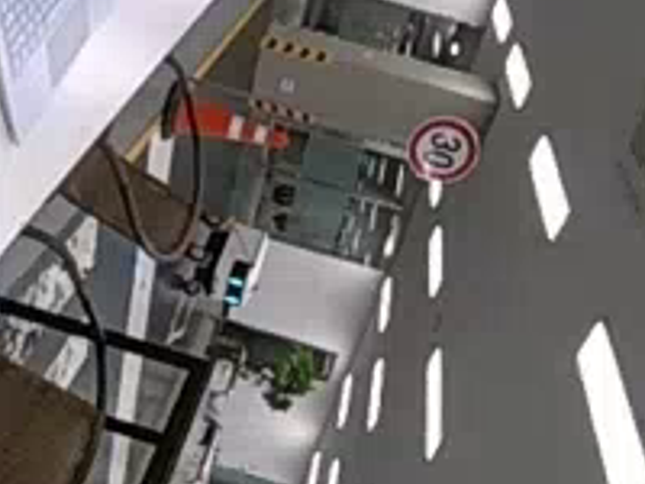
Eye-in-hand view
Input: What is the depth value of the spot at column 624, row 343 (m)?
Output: 3.640m
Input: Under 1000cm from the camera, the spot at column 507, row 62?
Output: yes
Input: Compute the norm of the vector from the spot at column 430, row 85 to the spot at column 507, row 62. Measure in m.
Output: 0.967m
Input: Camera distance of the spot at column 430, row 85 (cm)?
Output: 809.6cm
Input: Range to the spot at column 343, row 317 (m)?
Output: 11.787m
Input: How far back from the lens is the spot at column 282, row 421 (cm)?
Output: 1092.1cm
